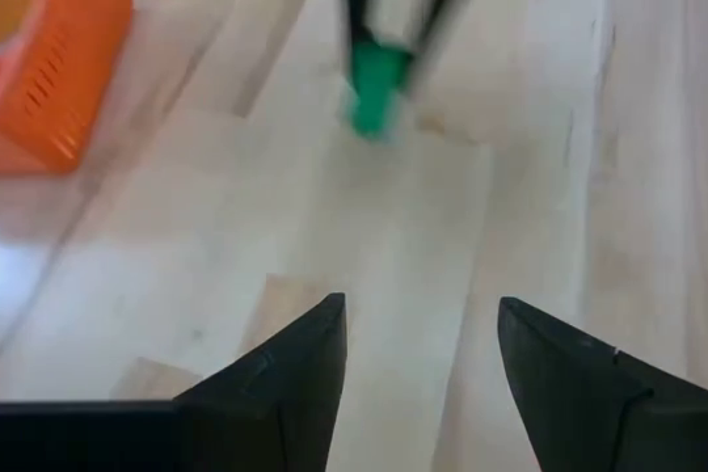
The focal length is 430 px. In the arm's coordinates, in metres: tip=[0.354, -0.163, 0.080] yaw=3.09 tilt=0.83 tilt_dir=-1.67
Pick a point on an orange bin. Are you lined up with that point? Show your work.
Orange bin: at (33, 89)
Going straight down, the gripper lands at: (401, 367)
Error right in the image ~ -0.159 m
Error up in the image ~ 0.105 m
Image right, in the arm's axes = (cos(yaw), sin(yaw)) = (cos(3.09), sin(3.09)) = (-0.999, 0.052)
Image up, in the arm's axes = (-sin(yaw), cos(yaw)) = (-0.052, -0.999)
Move = error right * image right + error up * image up = -0.159 * (-0.999, 0.052) + 0.105 * (-0.052, -0.999) = (0.153, -0.113) m
New position = tip + move = (0.354, -0.163) + (0.153, -0.113) = (0.507, -0.276) m
Distance to move = sqrt(0.153**2 + (-0.113)**2) = 0.190 m
Lined up (within 0.02 m)? 0.190 >= 0.02, so no
